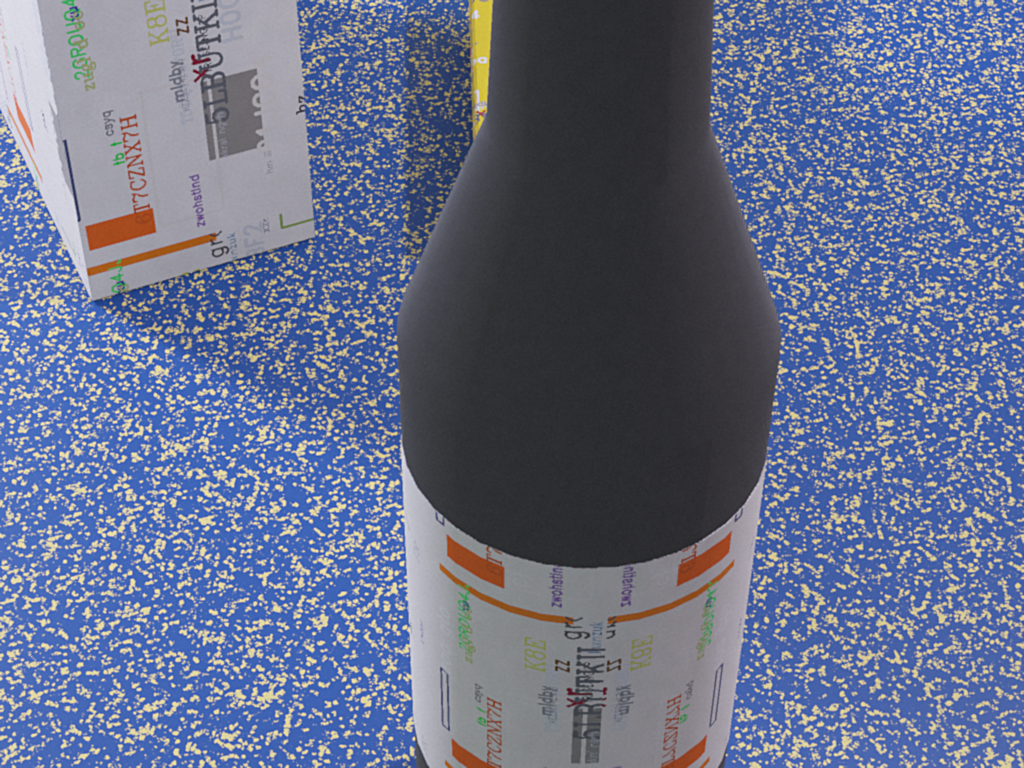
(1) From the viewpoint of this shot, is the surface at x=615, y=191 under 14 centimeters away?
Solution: No.
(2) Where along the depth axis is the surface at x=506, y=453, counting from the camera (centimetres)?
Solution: 29.9 centimeters.
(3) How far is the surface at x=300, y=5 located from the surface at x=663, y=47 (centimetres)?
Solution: 37.6 centimeters.
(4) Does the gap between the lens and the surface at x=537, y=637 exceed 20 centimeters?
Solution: Yes.
